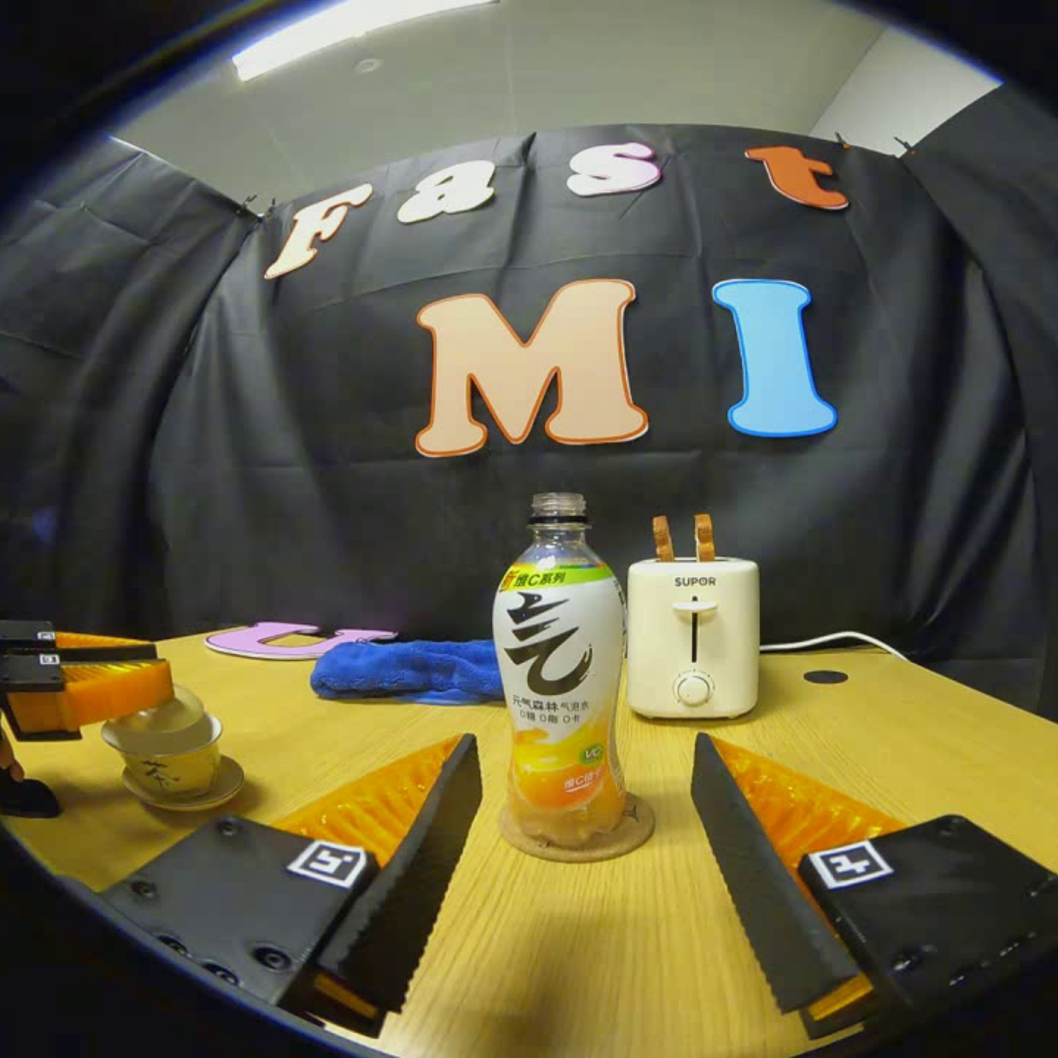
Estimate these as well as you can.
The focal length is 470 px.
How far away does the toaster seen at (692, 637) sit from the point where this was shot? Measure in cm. 42
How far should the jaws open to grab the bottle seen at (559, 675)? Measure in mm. 56
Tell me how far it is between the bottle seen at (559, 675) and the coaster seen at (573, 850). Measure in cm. 13
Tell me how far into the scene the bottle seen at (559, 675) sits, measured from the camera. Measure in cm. 20
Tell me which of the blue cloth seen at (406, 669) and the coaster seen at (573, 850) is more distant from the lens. blue cloth
